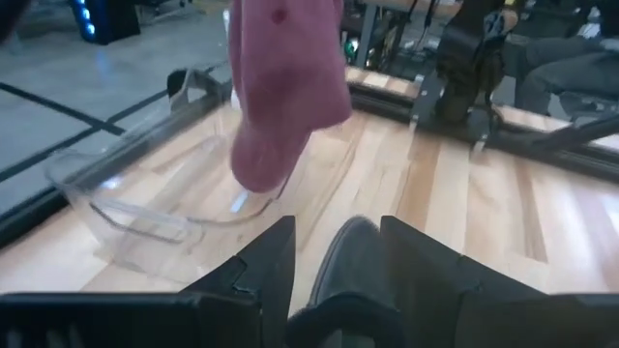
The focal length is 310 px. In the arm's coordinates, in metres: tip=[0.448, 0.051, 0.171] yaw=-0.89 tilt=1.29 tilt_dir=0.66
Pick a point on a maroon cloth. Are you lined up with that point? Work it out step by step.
Maroon cloth: at (286, 58)
Spot straight below the gripper: below the image
Offset right in the image ≈ -0.027 m
Offset up in the image ≈ 0.124 m
Image right, in the arm's axes = (cos(yaw), sin(yaw)) = (cos(-0.89), sin(-0.89)) = (0.629, -0.777)
Image up, in the arm's axes = (-sin(yaw), cos(yaw)) = (0.777, 0.629)
Move = offset right × image right + offset up × image up = -0.027 × (0.629, -0.777) + 0.124 × (0.777, 0.629) = (0.079, 0.099) m
Goal = tip + move = (0.448, 0.051) + (0.079, 0.099) = (0.527, 0.150) m
Length of the move = √(0.079² + 0.099²) = 0.127 m
Lined up (within 0.02 m)? 0.127 ≥ 0.02, so no
